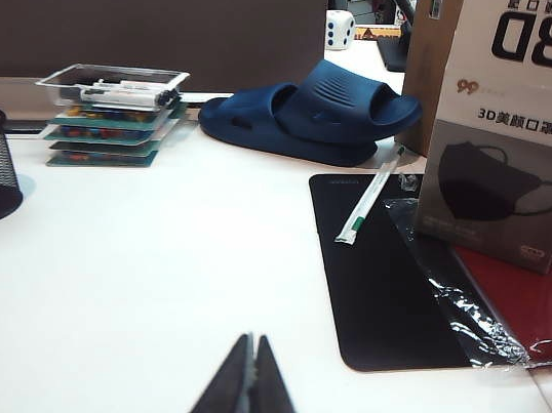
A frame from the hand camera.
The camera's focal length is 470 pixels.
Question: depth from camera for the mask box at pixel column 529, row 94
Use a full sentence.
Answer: The mask box at pixel column 529, row 94 sits 0.366 m from the camera.

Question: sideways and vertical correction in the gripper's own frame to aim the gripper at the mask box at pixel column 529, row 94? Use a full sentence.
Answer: To center the mask box at pixel column 529, row 94 on the tool axis, the gripper moves 0.185 m right and 0.062 m down.

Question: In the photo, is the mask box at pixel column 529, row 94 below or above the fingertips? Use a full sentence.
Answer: The mask box at pixel column 529, row 94 appears above the fingertips in the photo.

